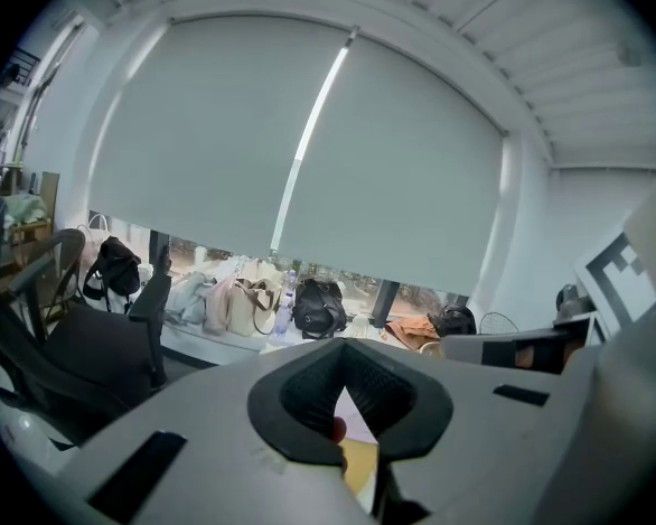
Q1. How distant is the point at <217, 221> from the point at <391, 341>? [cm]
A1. Around 132.1 centimetres, point to point.

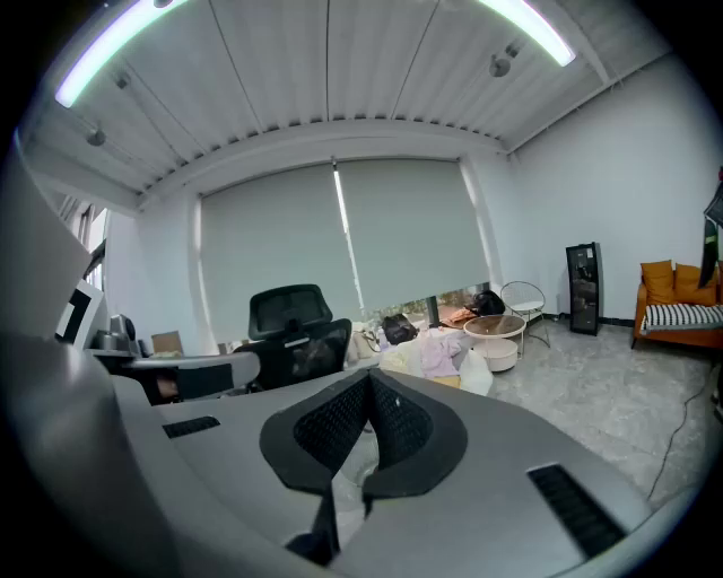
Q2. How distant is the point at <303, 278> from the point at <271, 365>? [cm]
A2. Around 114.2 centimetres, point to point.

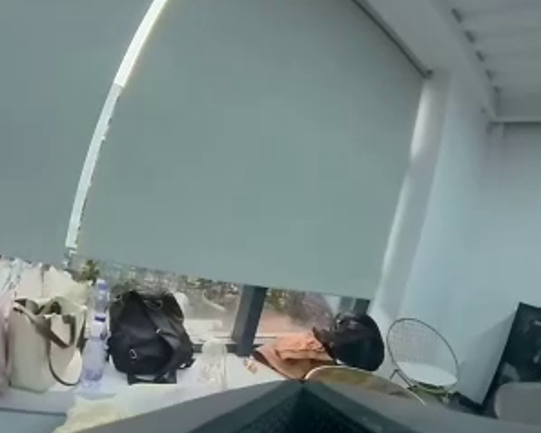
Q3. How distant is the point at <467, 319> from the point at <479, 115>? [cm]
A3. Around 184.8 centimetres, point to point.

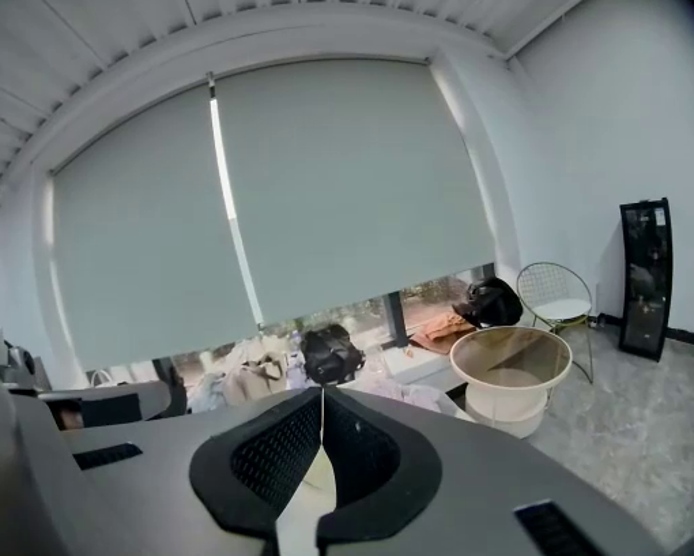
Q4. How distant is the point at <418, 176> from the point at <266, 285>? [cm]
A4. Around 118.1 centimetres, point to point.

